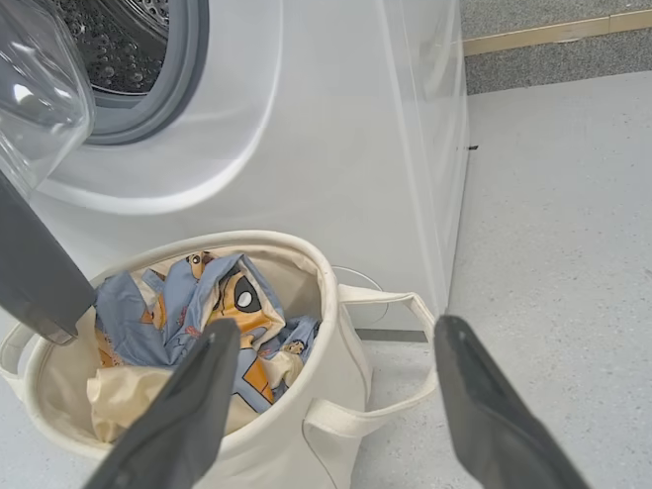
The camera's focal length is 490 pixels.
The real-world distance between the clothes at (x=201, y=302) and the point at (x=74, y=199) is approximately 23.3 centimeters.
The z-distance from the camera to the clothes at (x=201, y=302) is 48.0 centimeters.
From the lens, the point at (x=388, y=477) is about 49.7 centimeters away.
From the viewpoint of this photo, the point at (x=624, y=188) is 72.1 centimeters away.
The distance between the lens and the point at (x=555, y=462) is 6.8 centimeters.
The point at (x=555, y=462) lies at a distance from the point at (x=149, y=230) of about 57.6 centimeters.
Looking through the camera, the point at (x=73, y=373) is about 49.1 centimeters away.
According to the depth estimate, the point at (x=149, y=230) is 58.8 centimeters from the camera.
